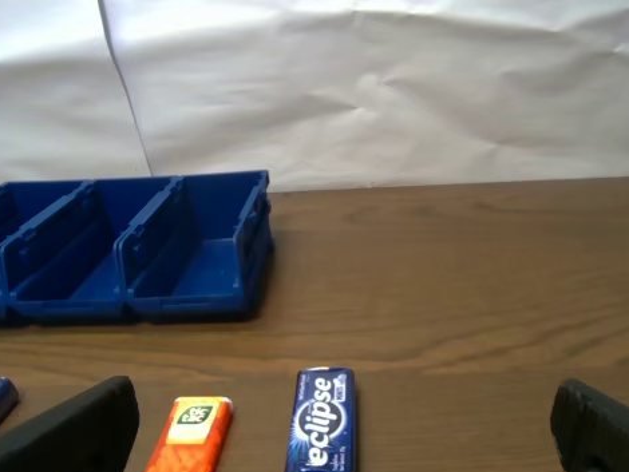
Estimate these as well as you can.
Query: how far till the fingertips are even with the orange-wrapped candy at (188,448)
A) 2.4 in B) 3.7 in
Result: B)
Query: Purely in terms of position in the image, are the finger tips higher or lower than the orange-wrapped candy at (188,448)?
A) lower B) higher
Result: B)
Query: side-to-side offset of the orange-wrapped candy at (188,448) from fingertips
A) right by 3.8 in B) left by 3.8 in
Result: B)
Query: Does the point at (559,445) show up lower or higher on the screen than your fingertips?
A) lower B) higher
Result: A)
